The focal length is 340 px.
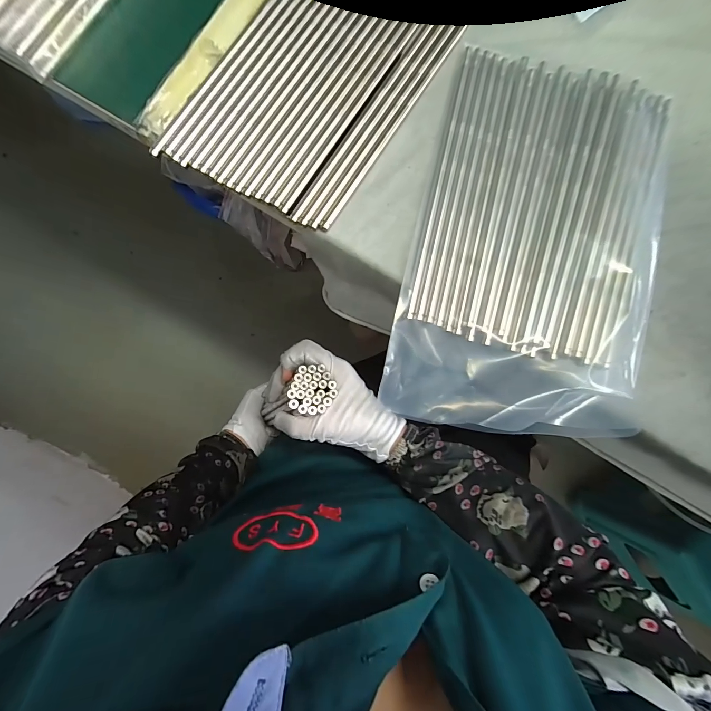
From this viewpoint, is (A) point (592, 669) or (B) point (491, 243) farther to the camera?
(B) point (491, 243)

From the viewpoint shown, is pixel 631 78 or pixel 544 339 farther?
pixel 631 78

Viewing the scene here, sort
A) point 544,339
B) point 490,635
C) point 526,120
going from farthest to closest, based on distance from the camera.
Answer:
point 526,120, point 544,339, point 490,635

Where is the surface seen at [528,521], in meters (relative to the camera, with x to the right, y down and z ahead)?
(0.124, 0.119, 0.240)

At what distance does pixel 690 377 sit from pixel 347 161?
320 mm

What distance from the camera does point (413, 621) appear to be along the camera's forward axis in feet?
0.513

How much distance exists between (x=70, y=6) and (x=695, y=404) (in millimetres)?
592

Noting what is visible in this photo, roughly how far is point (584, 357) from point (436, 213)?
15.9 centimetres

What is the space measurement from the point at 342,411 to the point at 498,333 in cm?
13.8

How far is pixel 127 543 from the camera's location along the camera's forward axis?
0.908ft

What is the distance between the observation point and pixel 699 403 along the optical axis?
10.35 inches

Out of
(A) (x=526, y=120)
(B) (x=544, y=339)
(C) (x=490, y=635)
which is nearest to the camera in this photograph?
(C) (x=490, y=635)

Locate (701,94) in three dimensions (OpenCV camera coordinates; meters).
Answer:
(0.302, -0.227, 0.293)

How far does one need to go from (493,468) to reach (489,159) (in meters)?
0.251

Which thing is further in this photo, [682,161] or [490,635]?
[682,161]

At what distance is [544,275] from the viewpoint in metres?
0.257

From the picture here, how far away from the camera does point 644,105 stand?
11.15 inches

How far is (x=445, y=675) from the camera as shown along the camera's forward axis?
14.3cm

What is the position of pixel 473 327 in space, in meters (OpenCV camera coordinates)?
(0.090, -0.021, 0.256)

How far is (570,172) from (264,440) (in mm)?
431

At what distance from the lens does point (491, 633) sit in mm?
164

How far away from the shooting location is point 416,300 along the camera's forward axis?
26.0cm

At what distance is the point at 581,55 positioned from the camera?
287 millimetres
